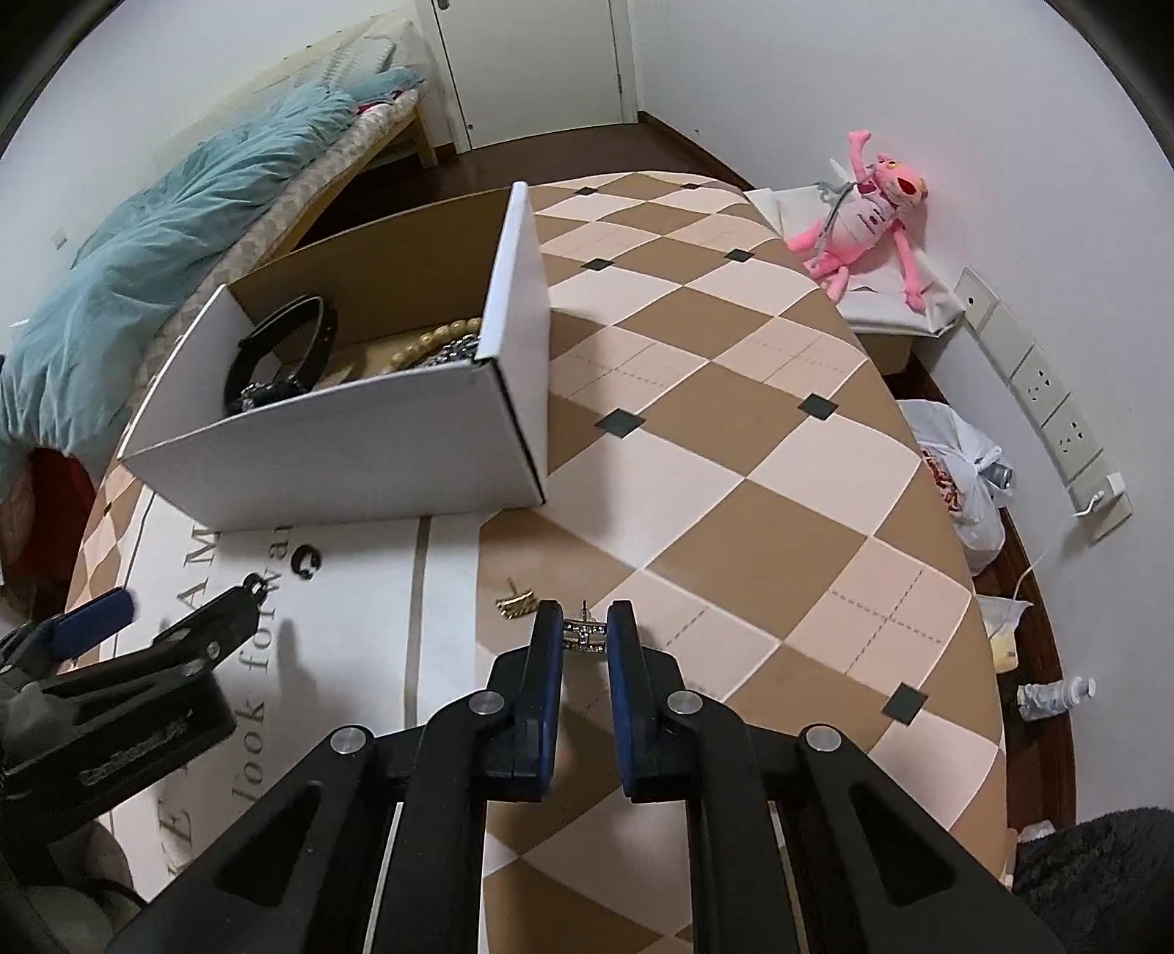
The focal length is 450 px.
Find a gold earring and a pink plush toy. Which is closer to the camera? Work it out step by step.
Gold earring: at (585, 633), depth ≈ 13.3 cm
Pink plush toy: at (866, 213), depth ≈ 52.0 cm
Comparison: 13.3 < 52.0
Closer: gold earring
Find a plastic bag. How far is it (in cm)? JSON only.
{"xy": [962, 478], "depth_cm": 40.7}
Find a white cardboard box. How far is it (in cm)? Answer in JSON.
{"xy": [353, 456], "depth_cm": 12.8}
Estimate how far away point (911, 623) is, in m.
0.120
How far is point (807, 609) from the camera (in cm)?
13.0
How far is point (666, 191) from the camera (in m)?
0.287
